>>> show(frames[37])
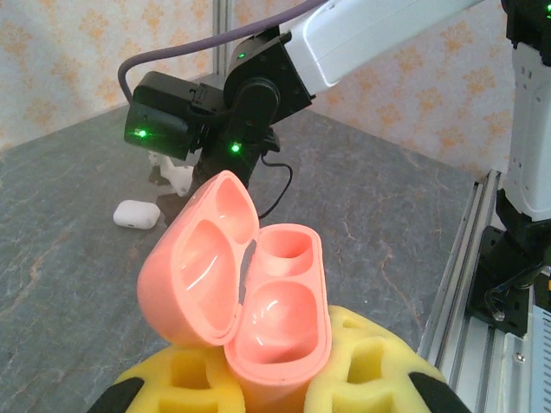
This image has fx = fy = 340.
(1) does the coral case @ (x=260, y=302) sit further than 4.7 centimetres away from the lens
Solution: Yes.
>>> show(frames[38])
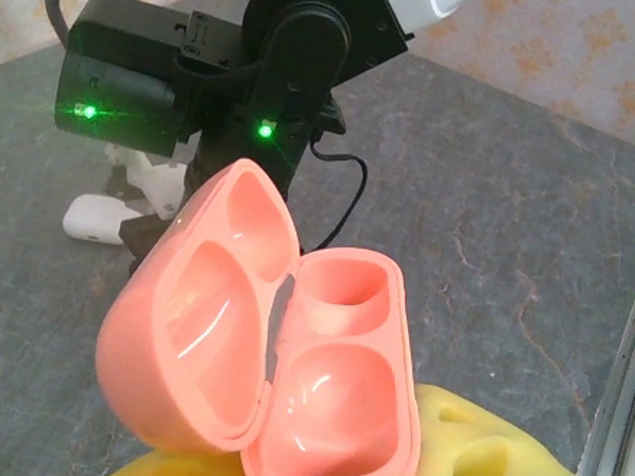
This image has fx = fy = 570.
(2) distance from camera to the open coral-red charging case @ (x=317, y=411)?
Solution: 7.7 centimetres.
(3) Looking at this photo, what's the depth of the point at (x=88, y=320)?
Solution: 41.8 centimetres.
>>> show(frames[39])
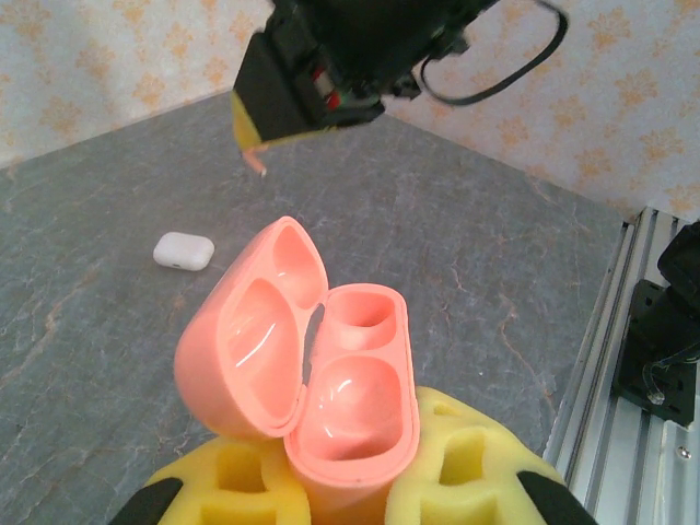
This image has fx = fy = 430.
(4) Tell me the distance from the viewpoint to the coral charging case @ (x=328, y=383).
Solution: 7.9 centimetres.
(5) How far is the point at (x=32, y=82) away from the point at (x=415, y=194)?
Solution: 53.0 centimetres.
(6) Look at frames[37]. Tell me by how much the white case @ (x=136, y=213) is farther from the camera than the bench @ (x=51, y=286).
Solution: 7.8 centimetres.
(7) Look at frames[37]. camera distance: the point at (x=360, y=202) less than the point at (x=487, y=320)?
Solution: No.
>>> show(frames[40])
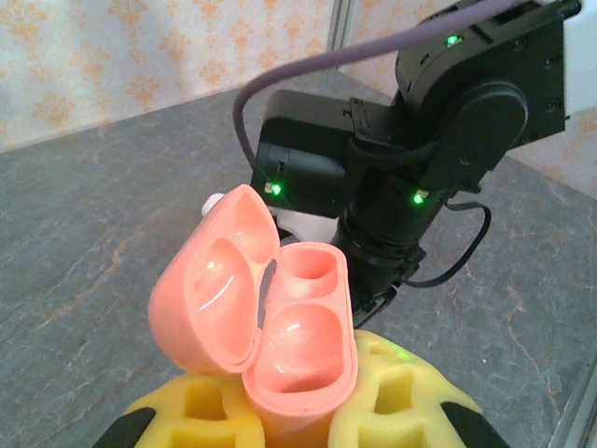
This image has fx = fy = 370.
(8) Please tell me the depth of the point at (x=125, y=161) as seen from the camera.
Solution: 53.5 centimetres.
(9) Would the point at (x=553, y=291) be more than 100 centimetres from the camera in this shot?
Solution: No.
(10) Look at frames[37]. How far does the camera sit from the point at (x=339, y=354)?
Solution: 6.7 centimetres.
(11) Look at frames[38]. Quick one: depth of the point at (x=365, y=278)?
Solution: 10.5 centimetres.
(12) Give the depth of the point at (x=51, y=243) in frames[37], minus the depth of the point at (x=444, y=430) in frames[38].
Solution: 36.4 centimetres.
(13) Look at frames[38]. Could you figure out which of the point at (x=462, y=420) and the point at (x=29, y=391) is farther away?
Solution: The point at (x=29, y=391).
